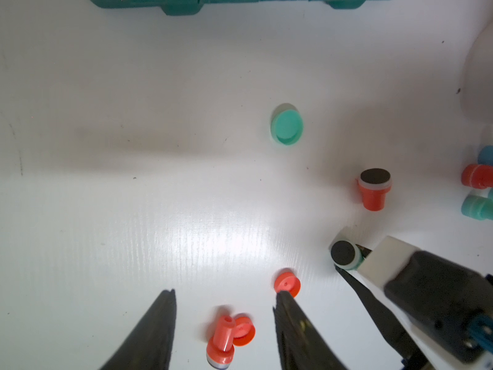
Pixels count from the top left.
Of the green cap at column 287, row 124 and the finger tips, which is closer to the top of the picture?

The green cap at column 287, row 124

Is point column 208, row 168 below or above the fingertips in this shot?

Above

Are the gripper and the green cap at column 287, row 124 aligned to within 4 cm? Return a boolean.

False

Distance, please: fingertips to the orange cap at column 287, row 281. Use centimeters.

Around 13.8 cm

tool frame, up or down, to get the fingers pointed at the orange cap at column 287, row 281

Down

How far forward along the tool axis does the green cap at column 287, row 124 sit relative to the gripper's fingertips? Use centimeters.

Around 11.2 cm

